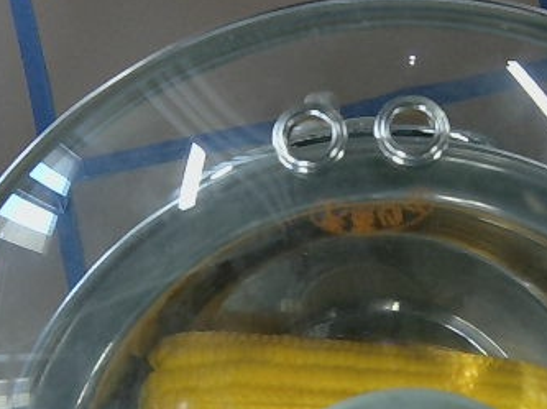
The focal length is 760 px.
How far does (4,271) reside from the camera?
21.2 cm

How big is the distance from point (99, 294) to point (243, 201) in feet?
0.17

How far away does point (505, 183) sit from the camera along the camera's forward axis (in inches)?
8.65

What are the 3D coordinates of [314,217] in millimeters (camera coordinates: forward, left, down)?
(238, -13, 4)

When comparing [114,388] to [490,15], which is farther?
[114,388]

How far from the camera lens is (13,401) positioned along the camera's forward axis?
0.22 m

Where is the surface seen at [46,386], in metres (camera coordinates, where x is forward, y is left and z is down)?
(0.226, 0.066, 0.053)

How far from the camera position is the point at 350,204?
23.3 cm

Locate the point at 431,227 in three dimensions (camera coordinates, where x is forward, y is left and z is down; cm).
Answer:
(24.1, -5.1, 0.7)

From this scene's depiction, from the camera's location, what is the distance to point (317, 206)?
234mm

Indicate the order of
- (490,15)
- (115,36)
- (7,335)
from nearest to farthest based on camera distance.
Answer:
(490,15) → (7,335) → (115,36)

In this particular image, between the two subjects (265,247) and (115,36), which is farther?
(115,36)

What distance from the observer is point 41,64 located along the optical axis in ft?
1.22

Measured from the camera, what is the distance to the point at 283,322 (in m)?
0.27

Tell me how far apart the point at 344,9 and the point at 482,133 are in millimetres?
71

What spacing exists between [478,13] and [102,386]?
15.5 cm

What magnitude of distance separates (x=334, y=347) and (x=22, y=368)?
0.342ft

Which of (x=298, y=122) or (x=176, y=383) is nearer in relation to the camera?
(x=298, y=122)

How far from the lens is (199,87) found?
8.37 inches

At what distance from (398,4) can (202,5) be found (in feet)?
0.60

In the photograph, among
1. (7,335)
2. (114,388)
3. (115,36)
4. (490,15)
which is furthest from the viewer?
(115,36)

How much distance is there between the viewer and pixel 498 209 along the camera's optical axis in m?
0.23
